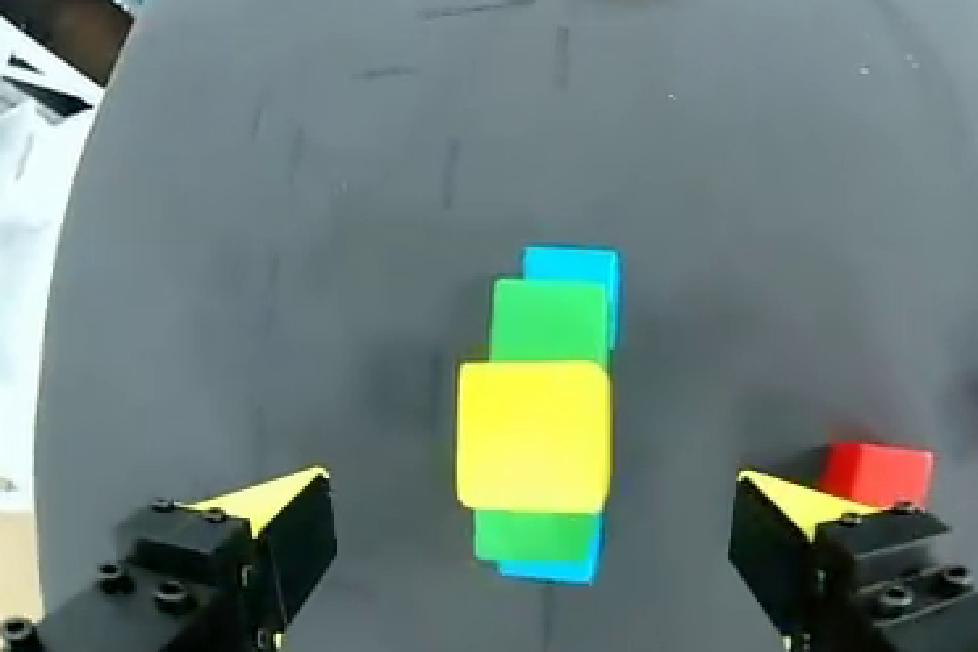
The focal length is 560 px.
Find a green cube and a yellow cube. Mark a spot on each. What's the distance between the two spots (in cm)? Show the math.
Green cube: pixel (542, 319), depth ≈ 14.6 cm
Yellow cube: pixel (532, 416), depth ≈ 12.2 cm
Offset across the image ≈ 2.0 cm
Depth offset = 14.6 - 12.2 = 2.4 cm
Straight-line distance = √(offset across the image² + depth offset²) = √(2.0² + 2.4²) = 3.1 cm
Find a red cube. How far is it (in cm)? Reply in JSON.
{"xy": [863, 474], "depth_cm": 14.3}
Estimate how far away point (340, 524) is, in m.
0.20
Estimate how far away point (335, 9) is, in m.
0.27
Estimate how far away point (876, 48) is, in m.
0.21
